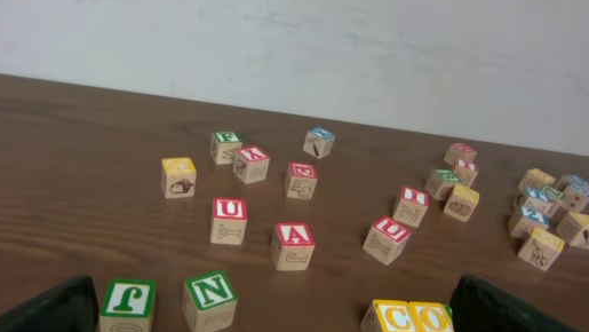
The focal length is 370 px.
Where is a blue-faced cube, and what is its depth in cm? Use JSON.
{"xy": [320, 137], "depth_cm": 50.6}
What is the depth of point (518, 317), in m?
0.071
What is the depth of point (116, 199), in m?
0.366
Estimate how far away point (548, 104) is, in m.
0.686
